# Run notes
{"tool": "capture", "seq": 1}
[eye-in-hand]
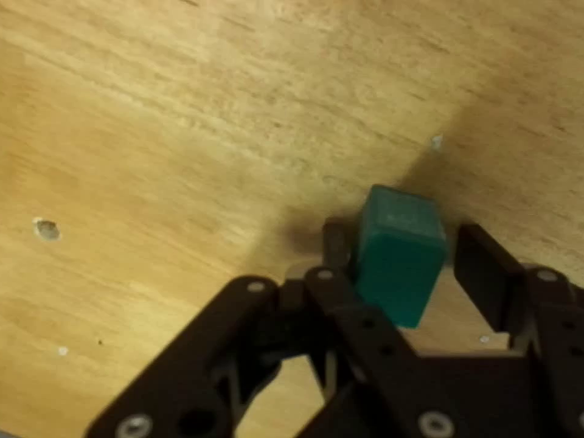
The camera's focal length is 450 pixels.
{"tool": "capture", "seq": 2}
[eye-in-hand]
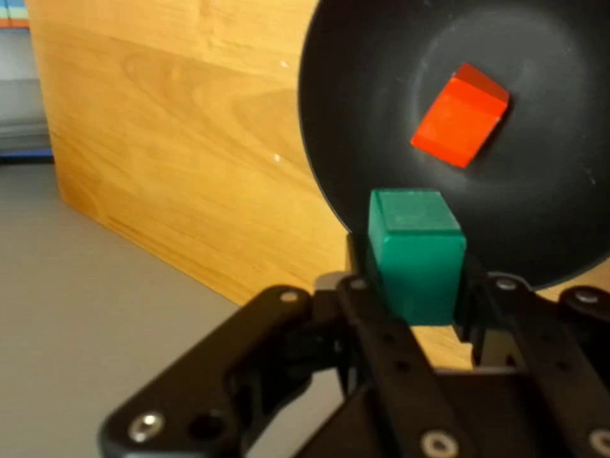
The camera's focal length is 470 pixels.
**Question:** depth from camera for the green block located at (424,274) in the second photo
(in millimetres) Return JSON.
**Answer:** {"value_mm": 138}

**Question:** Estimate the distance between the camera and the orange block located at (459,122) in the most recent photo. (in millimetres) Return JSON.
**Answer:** {"value_mm": 239}

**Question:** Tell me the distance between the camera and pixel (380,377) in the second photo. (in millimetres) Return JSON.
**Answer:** {"value_mm": 83}

